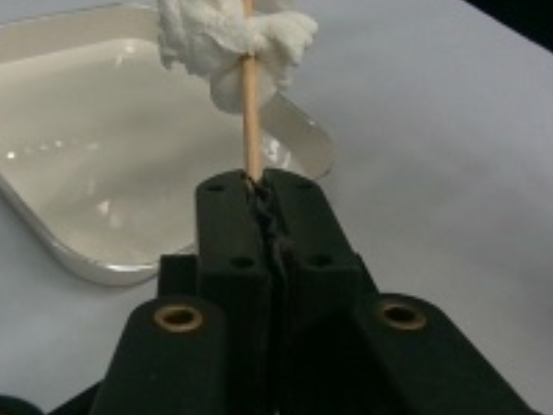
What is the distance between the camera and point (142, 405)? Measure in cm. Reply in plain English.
The estimated depth of point (142, 405) from the camera is 5.7 cm.
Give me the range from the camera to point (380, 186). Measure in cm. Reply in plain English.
In camera coordinates, point (380, 186) has a depth of 31.4 cm.
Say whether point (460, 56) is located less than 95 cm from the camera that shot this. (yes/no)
Yes
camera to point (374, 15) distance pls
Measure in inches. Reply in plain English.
The distance from the camera to point (374, 15) is 18.6 in.
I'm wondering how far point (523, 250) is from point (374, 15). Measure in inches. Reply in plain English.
The actual distance between point (374, 15) and point (523, 250) is close to 9.2 in.
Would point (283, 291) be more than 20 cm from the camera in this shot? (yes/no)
No
